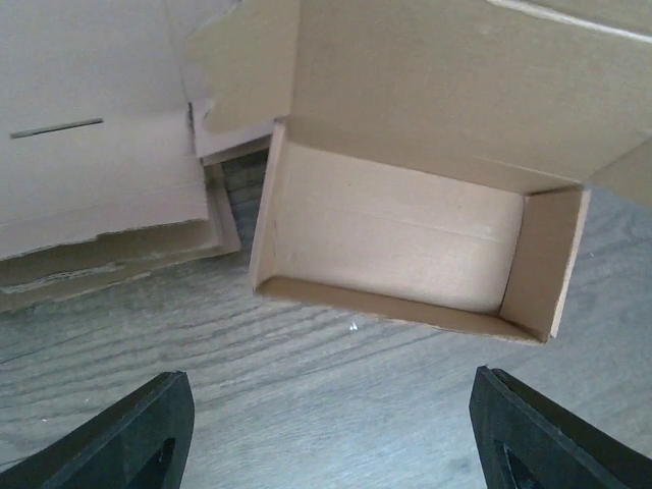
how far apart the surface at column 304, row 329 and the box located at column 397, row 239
3.6 in.
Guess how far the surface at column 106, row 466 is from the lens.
2.6 in.
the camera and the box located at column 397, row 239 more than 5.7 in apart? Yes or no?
Yes.
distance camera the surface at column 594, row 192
13.7 in.
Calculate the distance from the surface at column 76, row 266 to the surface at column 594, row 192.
15.7 in.
